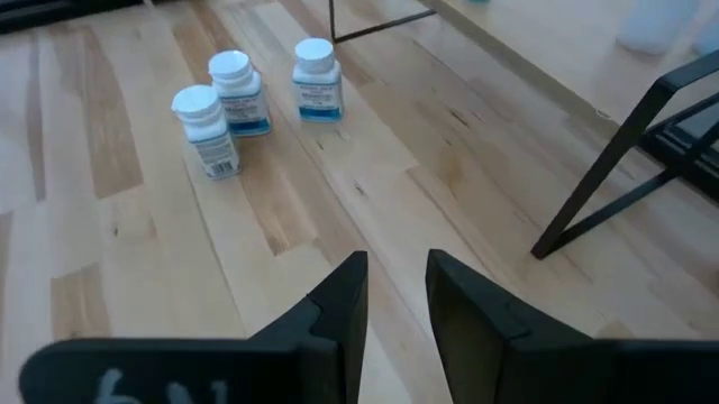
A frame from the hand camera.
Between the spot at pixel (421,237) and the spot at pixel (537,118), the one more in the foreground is the spot at pixel (421,237).
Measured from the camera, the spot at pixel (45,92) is 46.7 cm away.
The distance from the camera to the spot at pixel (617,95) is 23.0 cm.
